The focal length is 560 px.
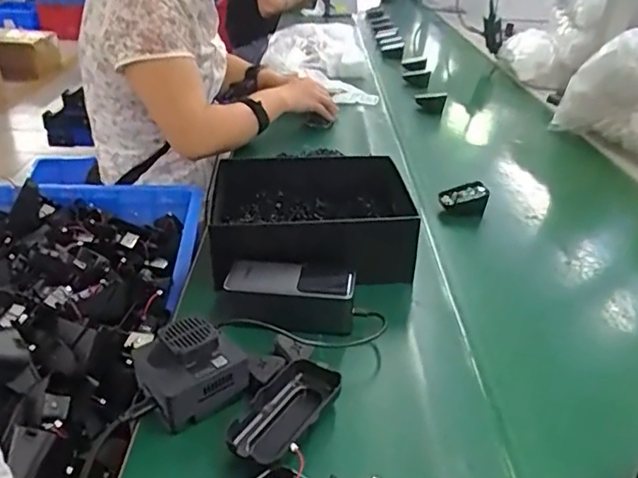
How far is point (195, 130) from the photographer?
3.083ft

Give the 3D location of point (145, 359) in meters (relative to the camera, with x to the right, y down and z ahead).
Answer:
(-0.146, 0.102, 0.473)

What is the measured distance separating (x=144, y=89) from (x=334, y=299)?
0.573 meters

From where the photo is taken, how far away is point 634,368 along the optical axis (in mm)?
1139

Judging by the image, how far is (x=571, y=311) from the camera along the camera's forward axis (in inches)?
47.50

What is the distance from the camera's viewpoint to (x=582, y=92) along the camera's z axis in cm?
115.6

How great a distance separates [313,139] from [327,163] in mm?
341

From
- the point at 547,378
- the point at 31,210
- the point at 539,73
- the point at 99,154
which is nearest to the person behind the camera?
the point at 31,210

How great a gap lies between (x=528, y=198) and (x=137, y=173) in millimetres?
771

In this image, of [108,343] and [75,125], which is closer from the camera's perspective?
[108,343]

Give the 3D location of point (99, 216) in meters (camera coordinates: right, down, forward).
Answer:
(-0.335, -0.034, 0.859)

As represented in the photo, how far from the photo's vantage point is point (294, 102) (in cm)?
114.7

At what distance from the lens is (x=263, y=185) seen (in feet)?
2.519

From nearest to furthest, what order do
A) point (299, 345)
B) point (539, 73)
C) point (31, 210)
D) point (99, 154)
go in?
1. point (299, 345)
2. point (31, 210)
3. point (99, 154)
4. point (539, 73)

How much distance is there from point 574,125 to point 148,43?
2.851 feet

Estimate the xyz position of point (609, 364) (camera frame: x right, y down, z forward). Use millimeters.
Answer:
(612, 264, 1182)

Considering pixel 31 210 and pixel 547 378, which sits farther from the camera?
pixel 547 378

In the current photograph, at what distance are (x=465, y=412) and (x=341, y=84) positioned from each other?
1.052 m

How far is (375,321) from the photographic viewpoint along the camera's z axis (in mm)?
566

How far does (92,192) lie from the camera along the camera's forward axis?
968 millimetres

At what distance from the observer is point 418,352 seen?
583 mm

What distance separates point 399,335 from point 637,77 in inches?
30.88

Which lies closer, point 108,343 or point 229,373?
point 229,373
